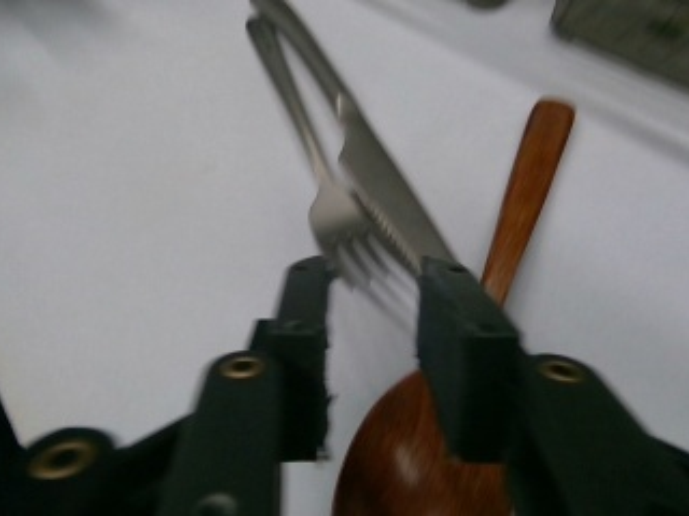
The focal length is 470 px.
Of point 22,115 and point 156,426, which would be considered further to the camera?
point 22,115

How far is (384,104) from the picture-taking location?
20.6 cm

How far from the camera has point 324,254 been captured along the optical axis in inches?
6.61

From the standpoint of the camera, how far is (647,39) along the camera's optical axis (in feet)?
0.602

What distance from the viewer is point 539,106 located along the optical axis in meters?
0.185

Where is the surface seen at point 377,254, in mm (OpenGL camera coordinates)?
(11, 1, -165)

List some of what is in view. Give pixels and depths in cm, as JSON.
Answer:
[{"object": "knife", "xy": [388, 194], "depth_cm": 17.4}]

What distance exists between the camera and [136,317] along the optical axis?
6.56 inches

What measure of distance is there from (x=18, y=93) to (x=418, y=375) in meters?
0.269

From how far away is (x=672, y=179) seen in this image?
167 millimetres

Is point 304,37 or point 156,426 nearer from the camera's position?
point 156,426

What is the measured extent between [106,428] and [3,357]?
0.055 metres

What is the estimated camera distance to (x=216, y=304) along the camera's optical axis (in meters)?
0.165

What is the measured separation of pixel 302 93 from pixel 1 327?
15.8 cm

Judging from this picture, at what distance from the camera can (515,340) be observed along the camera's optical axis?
7.3cm

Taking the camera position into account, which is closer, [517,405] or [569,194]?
[517,405]

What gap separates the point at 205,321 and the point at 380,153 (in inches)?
3.64

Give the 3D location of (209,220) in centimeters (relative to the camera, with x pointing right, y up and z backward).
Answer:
(-5.4, 1.5, -18.5)
